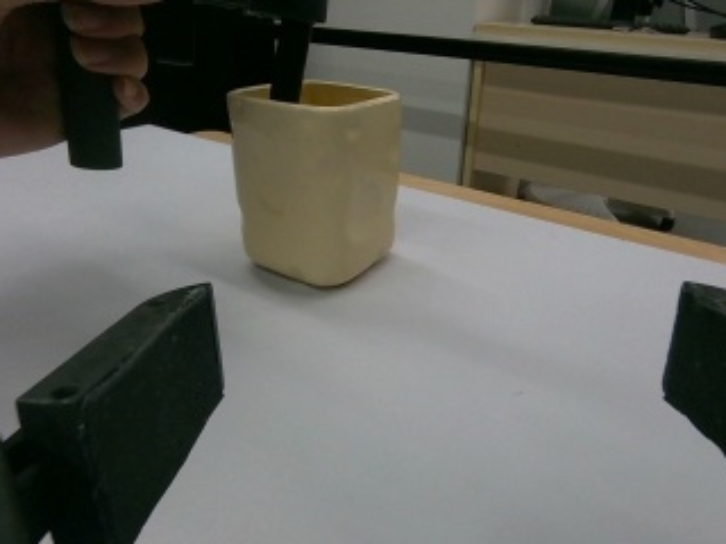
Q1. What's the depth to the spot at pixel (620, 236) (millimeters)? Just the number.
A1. 443

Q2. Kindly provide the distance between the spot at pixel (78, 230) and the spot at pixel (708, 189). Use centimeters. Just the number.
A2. 138.4

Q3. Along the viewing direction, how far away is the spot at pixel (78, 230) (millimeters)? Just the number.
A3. 389

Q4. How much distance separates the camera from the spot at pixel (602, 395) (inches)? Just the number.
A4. 9.0

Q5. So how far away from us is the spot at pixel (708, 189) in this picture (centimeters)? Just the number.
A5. 119.9

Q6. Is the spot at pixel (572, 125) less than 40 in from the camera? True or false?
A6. false

